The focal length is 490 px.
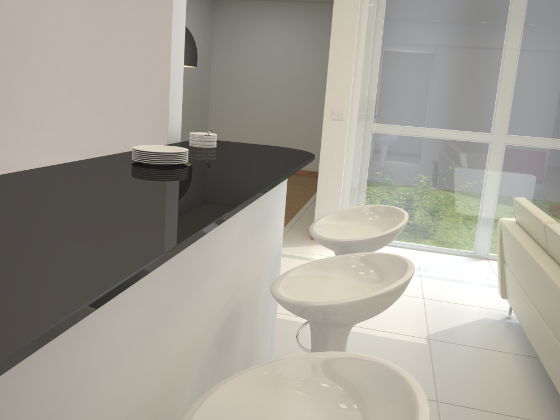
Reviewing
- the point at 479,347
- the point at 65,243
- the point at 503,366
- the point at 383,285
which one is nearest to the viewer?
the point at 65,243

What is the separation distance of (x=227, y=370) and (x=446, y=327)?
7.16ft

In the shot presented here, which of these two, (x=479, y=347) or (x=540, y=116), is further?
(x=540, y=116)

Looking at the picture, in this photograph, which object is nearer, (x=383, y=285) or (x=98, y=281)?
(x=98, y=281)

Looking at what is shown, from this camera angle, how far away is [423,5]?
15.5 ft

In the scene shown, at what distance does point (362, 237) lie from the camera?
227 centimetres

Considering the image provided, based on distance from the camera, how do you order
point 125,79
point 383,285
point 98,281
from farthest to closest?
point 125,79 → point 383,285 → point 98,281

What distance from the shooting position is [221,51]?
9.35m

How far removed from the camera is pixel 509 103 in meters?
4.72

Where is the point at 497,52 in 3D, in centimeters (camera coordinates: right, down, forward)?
(209, -151, 466)

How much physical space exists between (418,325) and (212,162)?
2169 millimetres

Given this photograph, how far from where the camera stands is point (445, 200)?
507 cm

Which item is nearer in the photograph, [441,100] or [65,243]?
[65,243]

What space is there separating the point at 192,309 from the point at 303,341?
1898 mm

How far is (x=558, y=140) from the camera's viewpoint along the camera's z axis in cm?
471

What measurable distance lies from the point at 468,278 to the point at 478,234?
0.75 meters

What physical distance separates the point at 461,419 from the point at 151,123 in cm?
213

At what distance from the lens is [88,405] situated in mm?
906

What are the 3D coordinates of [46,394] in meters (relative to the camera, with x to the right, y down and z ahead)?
(-0.36, 0.28, 0.78)

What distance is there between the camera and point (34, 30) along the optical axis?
2.52 metres

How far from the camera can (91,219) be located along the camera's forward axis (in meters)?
1.06

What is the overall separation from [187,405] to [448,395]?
1.77 meters

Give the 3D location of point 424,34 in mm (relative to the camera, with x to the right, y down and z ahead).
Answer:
(1423, -1730, 4774)
